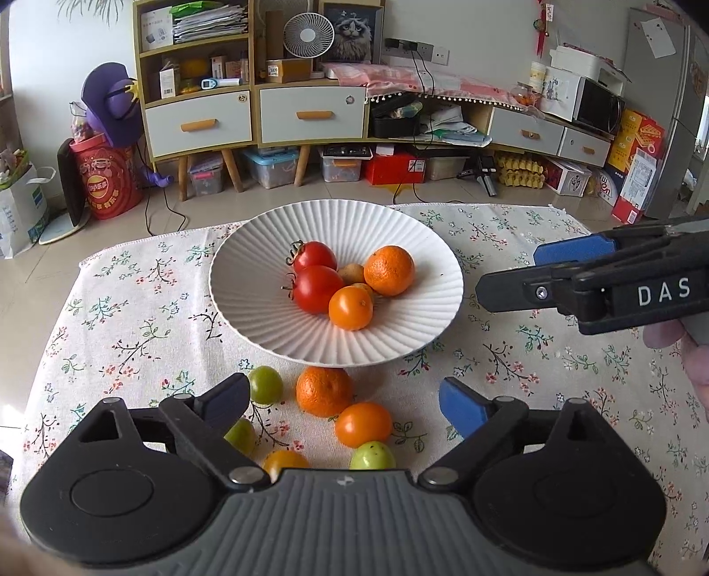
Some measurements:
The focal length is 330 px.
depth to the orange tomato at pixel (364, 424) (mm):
187
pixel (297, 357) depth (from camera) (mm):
196
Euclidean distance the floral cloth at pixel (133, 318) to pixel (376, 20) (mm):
1358
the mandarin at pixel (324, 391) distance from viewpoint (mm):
198
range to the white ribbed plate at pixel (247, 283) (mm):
265
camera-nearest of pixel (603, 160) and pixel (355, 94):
pixel (355, 94)
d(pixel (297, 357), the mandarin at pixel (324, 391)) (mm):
27
